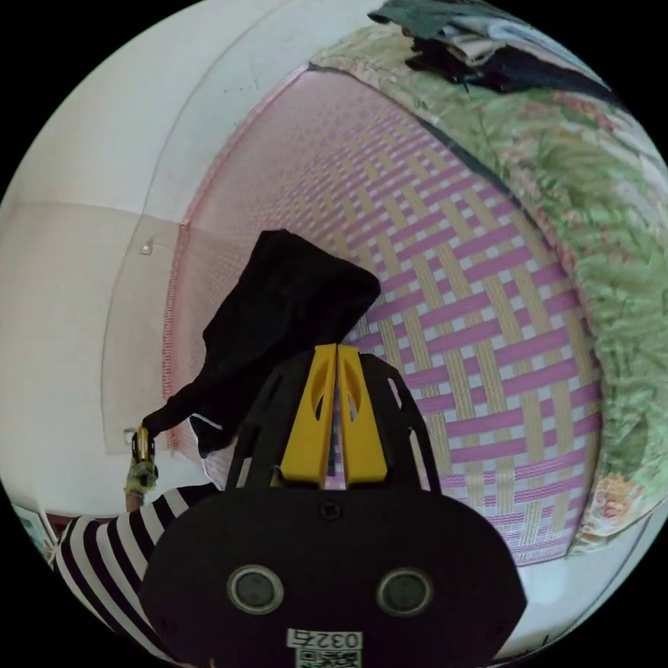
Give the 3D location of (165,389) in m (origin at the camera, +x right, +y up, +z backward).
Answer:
(-1.071, -0.330, -1.045)

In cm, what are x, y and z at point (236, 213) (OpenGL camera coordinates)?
(-29.5, 36.7, -53.9)

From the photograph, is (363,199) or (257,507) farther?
(363,199)

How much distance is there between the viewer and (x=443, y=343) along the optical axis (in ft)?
0.521

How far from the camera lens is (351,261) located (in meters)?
0.232

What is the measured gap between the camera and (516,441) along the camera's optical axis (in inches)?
4.22

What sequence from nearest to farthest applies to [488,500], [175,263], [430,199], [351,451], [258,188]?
[351,451] < [488,500] < [430,199] < [258,188] < [175,263]

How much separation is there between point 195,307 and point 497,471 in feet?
2.964

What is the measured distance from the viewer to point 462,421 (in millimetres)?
139

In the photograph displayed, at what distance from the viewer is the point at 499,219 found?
132 millimetres

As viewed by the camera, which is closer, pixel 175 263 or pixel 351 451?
pixel 351 451

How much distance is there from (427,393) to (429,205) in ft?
0.600

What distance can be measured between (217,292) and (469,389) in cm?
60.9

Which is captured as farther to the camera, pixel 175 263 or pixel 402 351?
pixel 175 263

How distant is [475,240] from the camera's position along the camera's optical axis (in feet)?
0.483

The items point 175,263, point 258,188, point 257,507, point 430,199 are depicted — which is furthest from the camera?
point 175,263

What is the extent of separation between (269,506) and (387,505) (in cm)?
3.1

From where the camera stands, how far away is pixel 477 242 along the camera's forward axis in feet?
0.477

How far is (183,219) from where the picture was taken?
120.0cm

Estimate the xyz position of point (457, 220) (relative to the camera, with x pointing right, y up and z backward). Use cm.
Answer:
(11.3, 10.6, -15.8)

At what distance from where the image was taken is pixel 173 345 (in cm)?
99.6

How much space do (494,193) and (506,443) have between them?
0.703 ft

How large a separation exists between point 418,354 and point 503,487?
0.137 m
